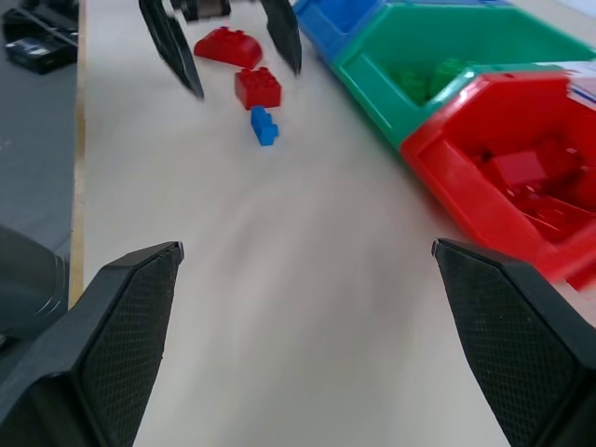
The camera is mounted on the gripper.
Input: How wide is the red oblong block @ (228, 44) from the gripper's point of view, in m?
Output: I'd estimate 0.030 metres.
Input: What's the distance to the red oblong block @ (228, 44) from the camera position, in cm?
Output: Maybe 34.5 centimetres.
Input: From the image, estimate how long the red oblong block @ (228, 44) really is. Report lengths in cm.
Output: Estimated 6.0 centimetres.
